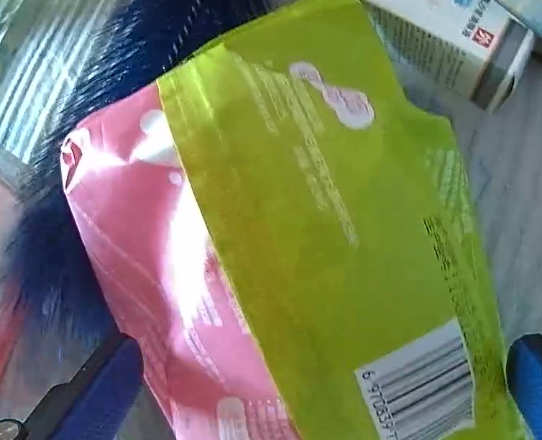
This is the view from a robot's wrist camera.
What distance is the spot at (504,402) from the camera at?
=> 3.8 in
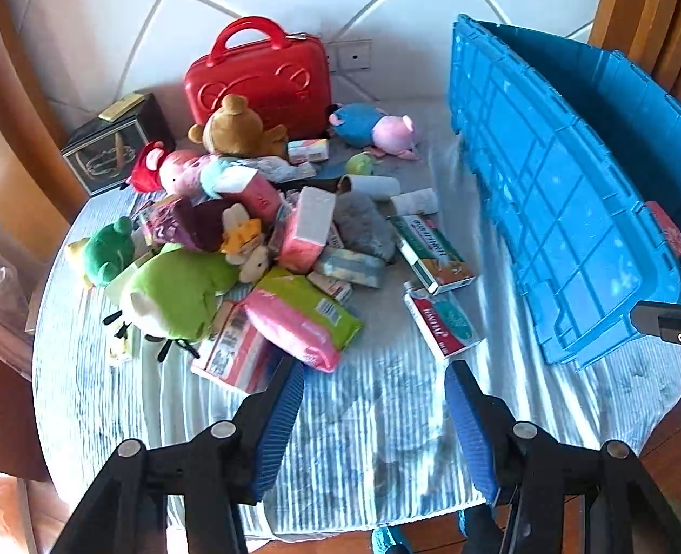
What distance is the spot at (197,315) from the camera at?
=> 15.6 in
